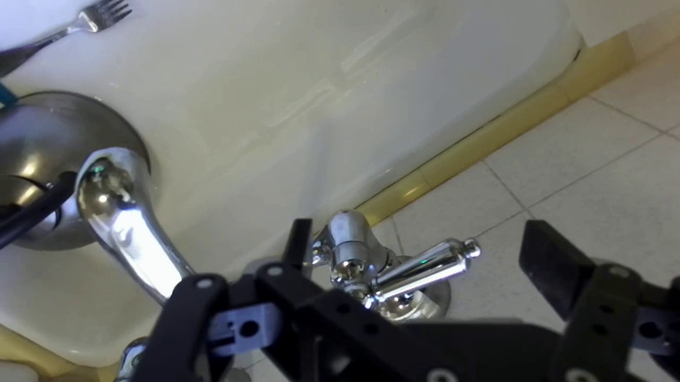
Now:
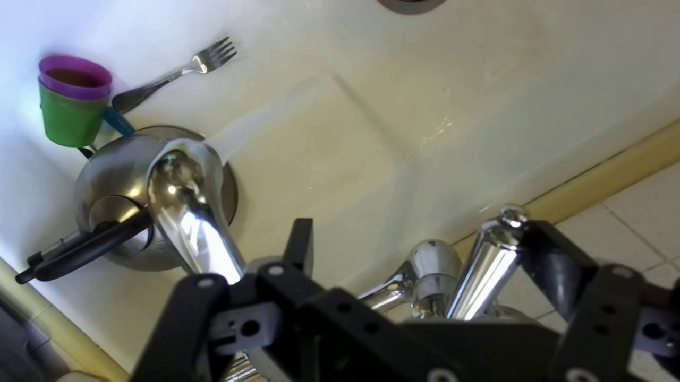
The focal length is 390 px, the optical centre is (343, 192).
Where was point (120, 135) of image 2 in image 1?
[1, 104]
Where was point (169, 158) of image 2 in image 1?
[96, 170]
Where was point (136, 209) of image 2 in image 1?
[36, 189]
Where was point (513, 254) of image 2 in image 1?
moved
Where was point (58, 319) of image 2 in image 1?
out of view
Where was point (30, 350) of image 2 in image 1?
out of view
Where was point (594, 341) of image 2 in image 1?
on the gripper
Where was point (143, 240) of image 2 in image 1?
[51, 221]
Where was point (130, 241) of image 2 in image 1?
[38, 225]
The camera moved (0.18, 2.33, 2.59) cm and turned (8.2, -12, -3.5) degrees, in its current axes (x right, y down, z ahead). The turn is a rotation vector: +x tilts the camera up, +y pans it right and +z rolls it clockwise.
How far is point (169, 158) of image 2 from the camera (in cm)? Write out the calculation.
In image 1: (96, 170)
Lens distortion: small
Without the rotation = (96, 170) rotated by (-8.2, 12, 3.5) degrees = (198, 214)
Disparity in y = 214 - 158 = 56 px
Pixels from centre = 214 - 192 = 22 px
Depth = (focal length * move down - pixels from centre * move ahead) / disparity = (390 * 2.33 - 22 * 2.59) / 56 = (908.7 - 56.98) / 56 = 851.72 / 56 = 15.2 cm
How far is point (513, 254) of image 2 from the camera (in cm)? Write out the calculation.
In image 1: it moved, so can't triangulate
Estimated depth: about 15.1 cm
